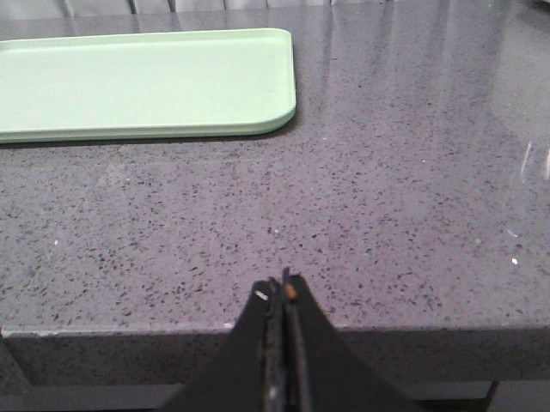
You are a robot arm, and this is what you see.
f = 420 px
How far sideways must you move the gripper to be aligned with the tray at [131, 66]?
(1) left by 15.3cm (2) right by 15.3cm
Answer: (1)
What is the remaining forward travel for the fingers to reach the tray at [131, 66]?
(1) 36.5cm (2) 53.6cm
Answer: (1)
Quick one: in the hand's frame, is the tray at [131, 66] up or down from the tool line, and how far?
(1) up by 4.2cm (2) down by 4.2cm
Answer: (1)
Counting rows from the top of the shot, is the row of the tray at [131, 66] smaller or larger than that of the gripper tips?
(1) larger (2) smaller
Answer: (2)
